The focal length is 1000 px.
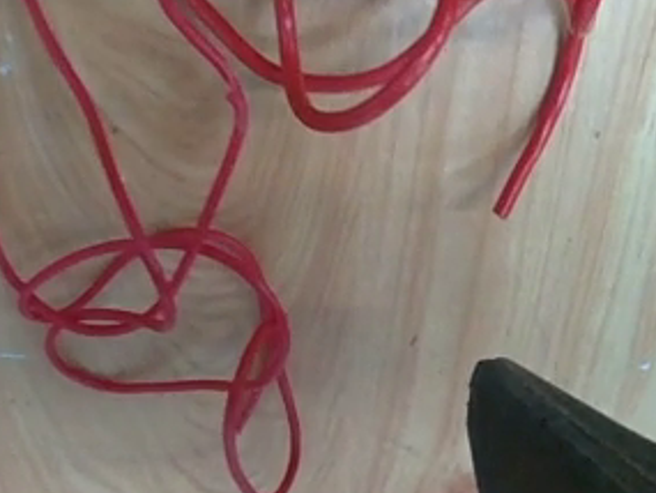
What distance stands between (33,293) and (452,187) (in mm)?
75

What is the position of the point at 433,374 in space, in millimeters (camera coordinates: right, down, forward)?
(19, 24, 192)

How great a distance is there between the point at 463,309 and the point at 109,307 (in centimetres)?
6.4

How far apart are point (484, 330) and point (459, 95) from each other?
0.154ft

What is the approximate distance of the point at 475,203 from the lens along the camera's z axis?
177mm

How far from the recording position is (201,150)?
16.2cm

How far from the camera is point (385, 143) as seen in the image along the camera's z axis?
16.8 centimetres

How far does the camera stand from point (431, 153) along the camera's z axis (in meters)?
0.17

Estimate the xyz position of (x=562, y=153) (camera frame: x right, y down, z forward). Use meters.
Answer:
(0.039, -0.016, 0.175)

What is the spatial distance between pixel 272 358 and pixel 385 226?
3.2cm

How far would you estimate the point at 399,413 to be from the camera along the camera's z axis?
19.5 centimetres

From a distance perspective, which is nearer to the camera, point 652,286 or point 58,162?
point 58,162

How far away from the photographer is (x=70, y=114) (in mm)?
155

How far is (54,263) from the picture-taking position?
167 millimetres

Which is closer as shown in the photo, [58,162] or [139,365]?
[58,162]

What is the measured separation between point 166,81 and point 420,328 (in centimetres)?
6.6

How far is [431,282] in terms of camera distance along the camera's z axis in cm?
18.3

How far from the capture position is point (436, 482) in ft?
0.67

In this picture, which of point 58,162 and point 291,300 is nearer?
point 58,162

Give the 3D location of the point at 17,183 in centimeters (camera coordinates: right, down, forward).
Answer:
(-5.1, -1.0, 15.9)

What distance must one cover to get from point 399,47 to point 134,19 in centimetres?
4.2
